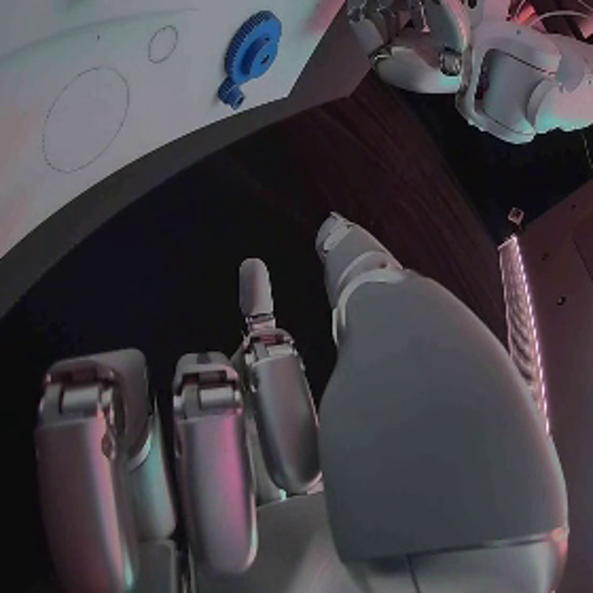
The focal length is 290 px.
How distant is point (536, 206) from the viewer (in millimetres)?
2037

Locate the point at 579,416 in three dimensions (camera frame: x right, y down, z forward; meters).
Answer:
(1.557, 0.508, 1.019)

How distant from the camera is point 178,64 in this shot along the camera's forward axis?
0.186 metres

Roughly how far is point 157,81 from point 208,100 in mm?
81

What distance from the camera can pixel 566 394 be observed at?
1.153 metres

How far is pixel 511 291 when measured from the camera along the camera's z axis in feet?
6.519

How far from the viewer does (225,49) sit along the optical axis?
215 millimetres

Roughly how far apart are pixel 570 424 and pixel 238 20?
192.8cm

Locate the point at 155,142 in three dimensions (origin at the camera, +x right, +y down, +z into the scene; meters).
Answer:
(-0.129, -0.112, 0.234)

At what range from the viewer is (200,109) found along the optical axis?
25.5cm

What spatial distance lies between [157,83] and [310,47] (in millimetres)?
231

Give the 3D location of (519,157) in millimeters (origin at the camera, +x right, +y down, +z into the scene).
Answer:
(1962, -1062, 1967)

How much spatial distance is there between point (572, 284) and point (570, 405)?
0.815m

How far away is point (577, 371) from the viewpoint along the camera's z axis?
115.4 centimetres

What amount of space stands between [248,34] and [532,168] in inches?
113.62

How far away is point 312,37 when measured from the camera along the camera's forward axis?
0.310 m

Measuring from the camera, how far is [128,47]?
13.6 cm
